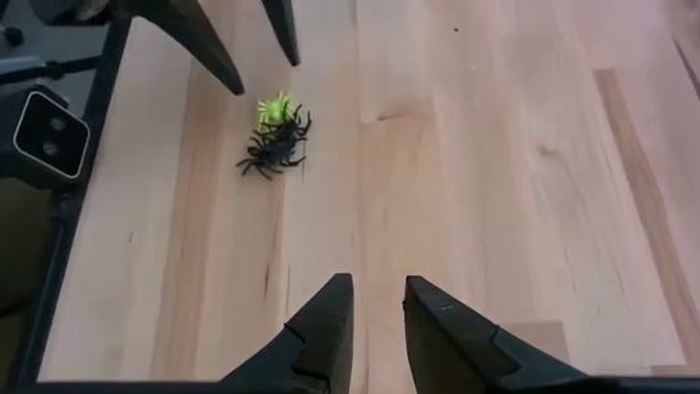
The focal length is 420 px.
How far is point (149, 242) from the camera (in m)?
0.247
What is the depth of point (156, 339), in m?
0.222
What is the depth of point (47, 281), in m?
0.249
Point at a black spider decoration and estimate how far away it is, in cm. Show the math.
Pixel: (270, 152)
Edges: (240, 166), (309, 128)
Size in the image = √((309 - 240)² + (166 - 128)²) = 79 px
Real size ≈ 4.8 cm
Distance from the camera = focal length × real size / size in the image = 420 × 4.8 / 79 = 25.5 cm
